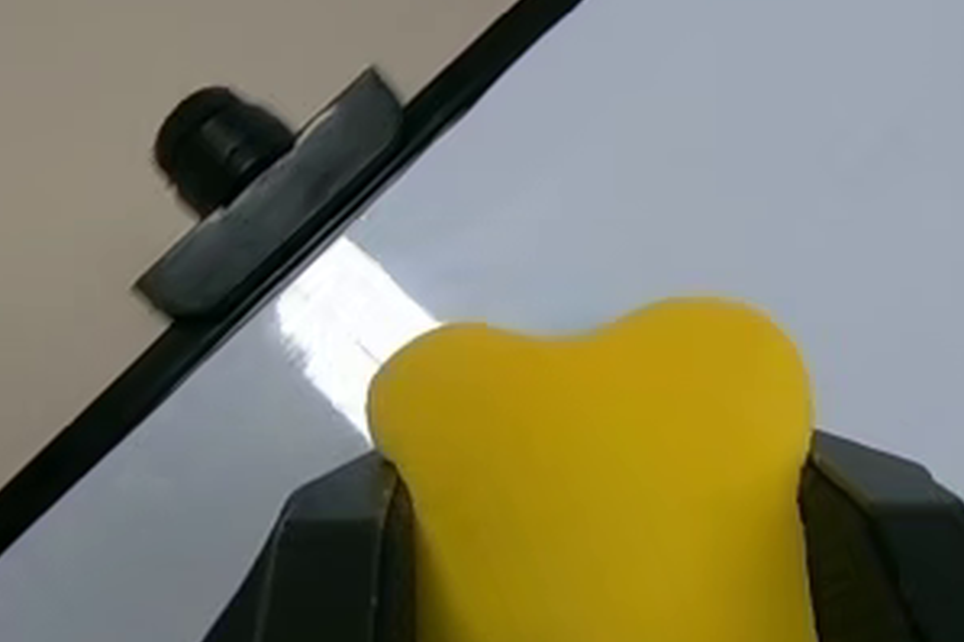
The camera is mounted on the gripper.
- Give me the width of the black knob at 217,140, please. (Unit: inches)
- roughly 0.5 inches
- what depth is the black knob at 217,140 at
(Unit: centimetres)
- roughly 12.9 centimetres
